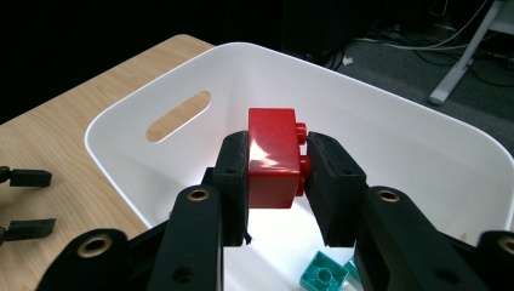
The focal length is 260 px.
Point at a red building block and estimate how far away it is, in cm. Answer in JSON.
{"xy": [279, 166], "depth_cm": 9.4}
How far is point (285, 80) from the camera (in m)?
0.263
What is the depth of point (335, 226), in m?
0.079
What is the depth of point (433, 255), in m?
0.052
